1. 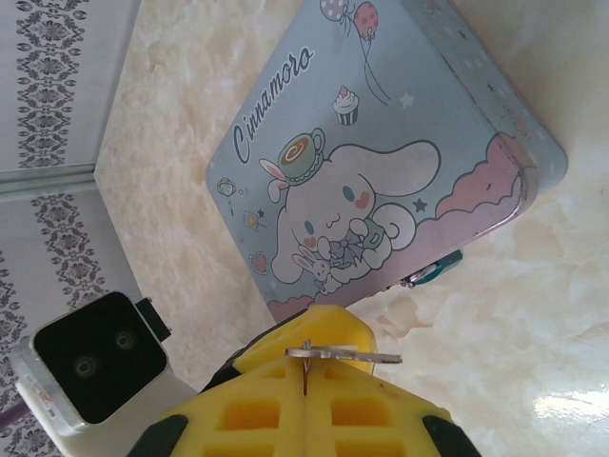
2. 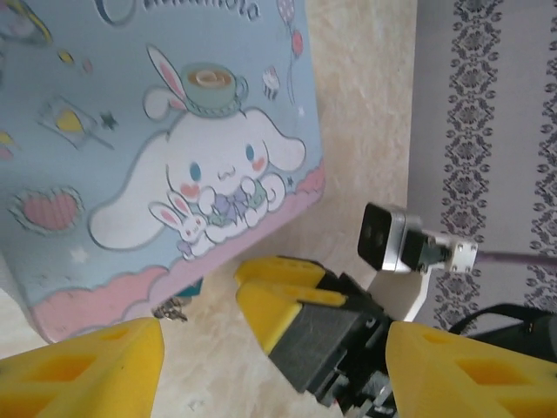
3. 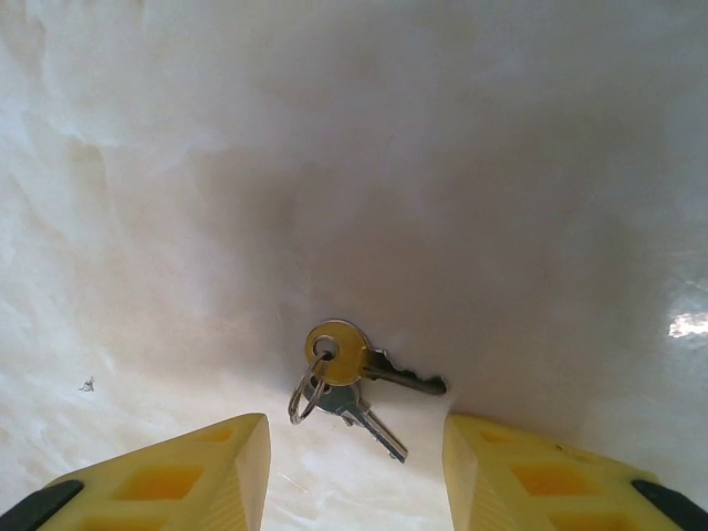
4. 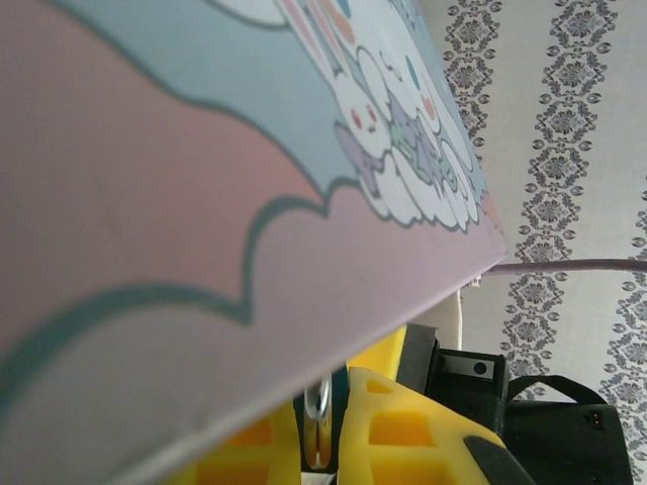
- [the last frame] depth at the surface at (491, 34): 54 cm
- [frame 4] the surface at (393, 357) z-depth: 14 cm
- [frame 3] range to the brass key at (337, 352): 9 cm
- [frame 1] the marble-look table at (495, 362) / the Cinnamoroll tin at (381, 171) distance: 15 cm
